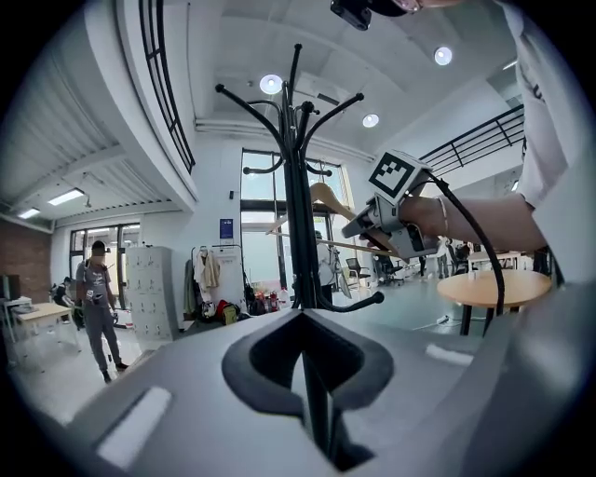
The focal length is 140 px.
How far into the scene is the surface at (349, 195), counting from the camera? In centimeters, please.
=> Roughly 432.3 cm.
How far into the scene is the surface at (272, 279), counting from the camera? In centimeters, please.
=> Roughly 322.7 cm.
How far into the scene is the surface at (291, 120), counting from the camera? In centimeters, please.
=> Roughly 30.9 cm.
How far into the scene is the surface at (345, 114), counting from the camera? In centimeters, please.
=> Roughly 338.0 cm.
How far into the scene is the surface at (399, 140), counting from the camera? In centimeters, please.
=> Roughly 347.4 cm.
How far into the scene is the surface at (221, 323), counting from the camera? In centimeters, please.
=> Roughly 212.6 cm.
